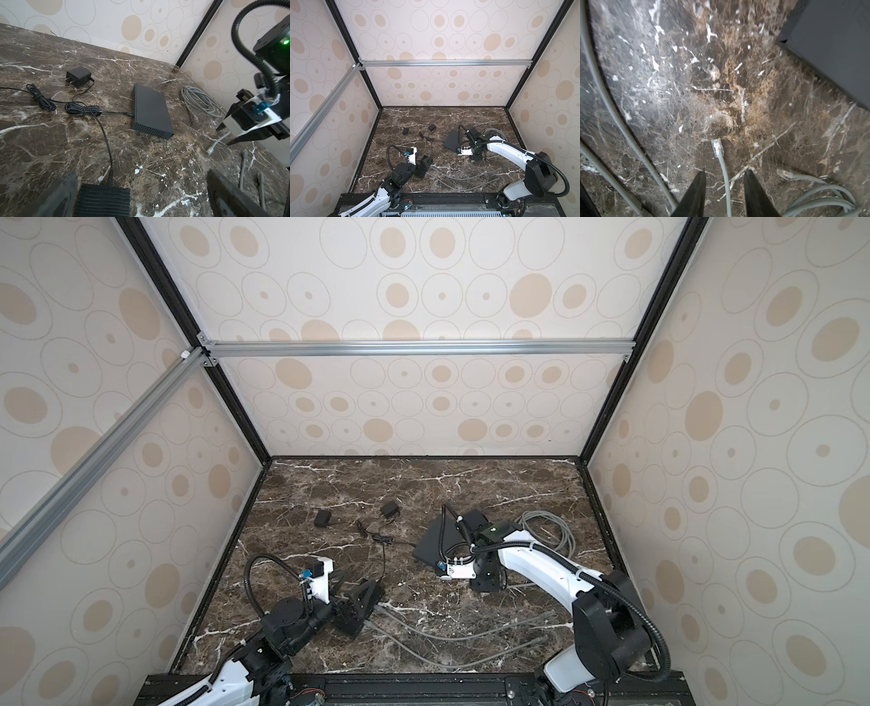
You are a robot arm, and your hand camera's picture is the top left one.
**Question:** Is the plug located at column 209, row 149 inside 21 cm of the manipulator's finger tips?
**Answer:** no

